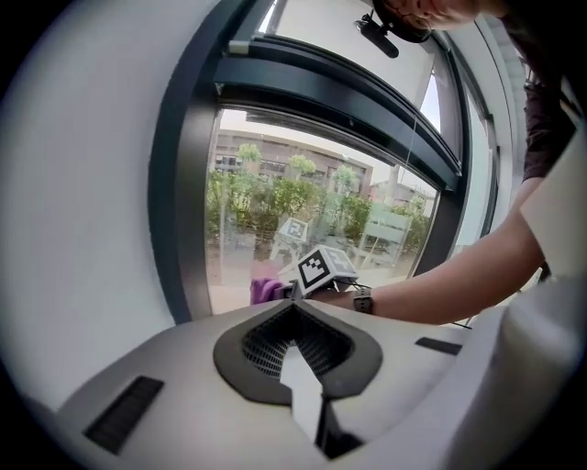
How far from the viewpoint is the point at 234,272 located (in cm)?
36.5

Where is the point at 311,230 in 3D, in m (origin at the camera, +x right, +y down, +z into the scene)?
(0.049, -0.007, 0.382)

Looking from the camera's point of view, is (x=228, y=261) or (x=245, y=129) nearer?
(x=245, y=129)

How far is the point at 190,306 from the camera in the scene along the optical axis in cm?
20.9

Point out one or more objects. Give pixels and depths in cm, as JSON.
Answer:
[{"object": "cloth", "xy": [265, 289], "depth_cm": 29.3}, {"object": "dark upright frame post", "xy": [189, 211], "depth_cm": 19.4}]

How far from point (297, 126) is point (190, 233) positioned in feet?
0.981

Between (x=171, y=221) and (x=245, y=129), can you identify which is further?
(x=245, y=129)

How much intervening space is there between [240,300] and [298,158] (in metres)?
0.426

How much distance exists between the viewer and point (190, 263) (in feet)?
0.704

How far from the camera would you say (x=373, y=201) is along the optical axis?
0.394 metres

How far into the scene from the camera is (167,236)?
0.514 ft

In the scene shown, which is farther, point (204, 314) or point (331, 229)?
point (331, 229)

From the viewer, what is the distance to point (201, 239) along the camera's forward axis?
260 millimetres

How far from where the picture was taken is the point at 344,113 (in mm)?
191

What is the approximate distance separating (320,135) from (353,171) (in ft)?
0.434

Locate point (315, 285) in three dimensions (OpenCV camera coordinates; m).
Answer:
(0.030, 0.073, 0.187)

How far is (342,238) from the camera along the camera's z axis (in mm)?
417

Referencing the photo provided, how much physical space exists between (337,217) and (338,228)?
35mm
